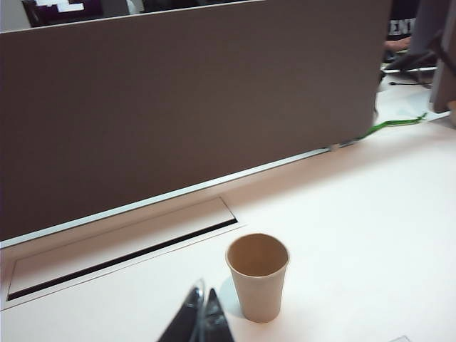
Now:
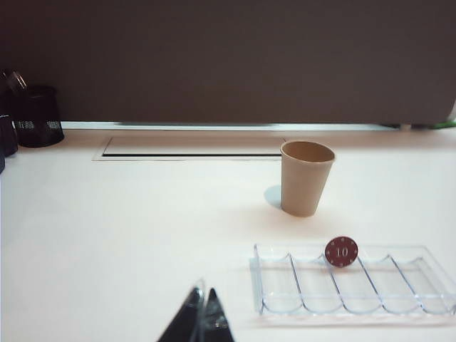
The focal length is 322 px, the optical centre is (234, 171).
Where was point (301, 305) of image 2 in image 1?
out of view
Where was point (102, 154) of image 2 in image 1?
[7, 295]
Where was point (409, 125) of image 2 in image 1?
[338, 144]
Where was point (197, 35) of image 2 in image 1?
[88, 118]
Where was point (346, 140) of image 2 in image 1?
[284, 178]
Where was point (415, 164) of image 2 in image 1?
[357, 194]
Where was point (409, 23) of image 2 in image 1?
[316, 50]
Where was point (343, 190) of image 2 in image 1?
[300, 261]
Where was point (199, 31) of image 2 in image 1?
[89, 113]
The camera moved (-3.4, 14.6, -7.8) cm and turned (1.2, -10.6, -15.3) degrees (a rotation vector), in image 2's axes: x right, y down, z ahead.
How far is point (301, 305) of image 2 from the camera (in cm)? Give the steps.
In image 1: out of view, so can't triangulate
Depth ≈ 32.4 cm
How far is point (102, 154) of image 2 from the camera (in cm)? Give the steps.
In image 1: (7, 295)
Lens distortion: small
Corrected for the turn = (7, 295) rotated by (-1.2, 10.6, 15.3) degrees = (63, 238)
Disparity in y = 238 - 154 = 84 px
Pixels from centre = 238 - 171 = 67 px
Depth = (focal length × move down - pixels from centre × move ahead) / disparity = (322 × 14.6 - 67 × (-7.8)) / 84 = (4701.2 - (-522.6)) / 84 = 5223.8 / 84 = 62.2 cm
